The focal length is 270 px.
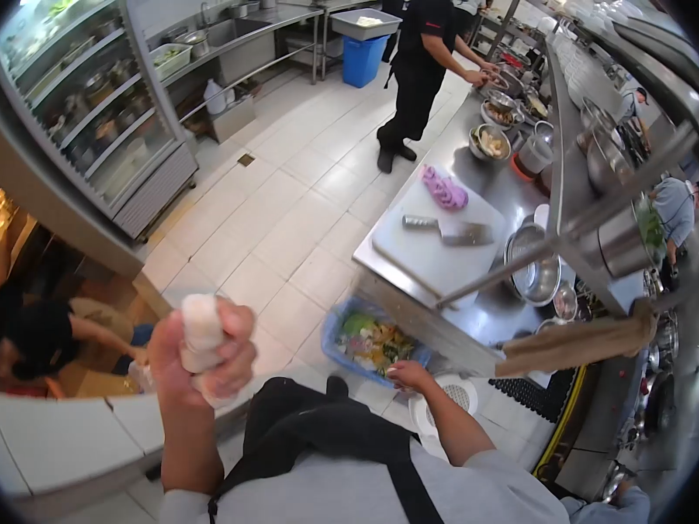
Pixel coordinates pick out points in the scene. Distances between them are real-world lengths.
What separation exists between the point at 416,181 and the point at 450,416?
67.2cm

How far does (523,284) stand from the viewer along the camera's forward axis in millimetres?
725

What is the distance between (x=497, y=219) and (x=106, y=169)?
1.927 meters

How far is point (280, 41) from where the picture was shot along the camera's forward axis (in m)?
1.969

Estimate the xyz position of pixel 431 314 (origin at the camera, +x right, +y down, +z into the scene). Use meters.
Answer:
(0.245, 0.157, 0.764)

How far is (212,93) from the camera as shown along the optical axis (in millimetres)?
1379

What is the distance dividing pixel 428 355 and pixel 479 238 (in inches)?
21.47

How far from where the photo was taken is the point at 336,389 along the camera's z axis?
125.0 cm

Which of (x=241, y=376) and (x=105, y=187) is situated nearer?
(x=241, y=376)

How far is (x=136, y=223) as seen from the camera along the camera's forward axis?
1242 mm

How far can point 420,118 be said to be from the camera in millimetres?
1378

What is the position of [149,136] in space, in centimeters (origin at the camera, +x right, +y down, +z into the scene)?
(-115.9, -72.8, 111.1)

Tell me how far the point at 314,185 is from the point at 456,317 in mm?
1368

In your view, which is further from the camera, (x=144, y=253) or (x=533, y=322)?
(x=144, y=253)

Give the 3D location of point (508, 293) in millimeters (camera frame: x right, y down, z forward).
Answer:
(498, 102, 731)

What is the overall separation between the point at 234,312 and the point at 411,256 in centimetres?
58.1

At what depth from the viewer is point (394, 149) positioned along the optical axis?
1.843 meters

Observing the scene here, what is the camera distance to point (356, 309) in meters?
1.132

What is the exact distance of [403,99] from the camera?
4.426 feet

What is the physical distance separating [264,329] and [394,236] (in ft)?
3.205

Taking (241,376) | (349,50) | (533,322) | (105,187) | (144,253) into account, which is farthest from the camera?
(349,50)

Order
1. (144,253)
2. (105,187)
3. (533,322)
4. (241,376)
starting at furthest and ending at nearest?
(144,253)
(105,187)
(533,322)
(241,376)
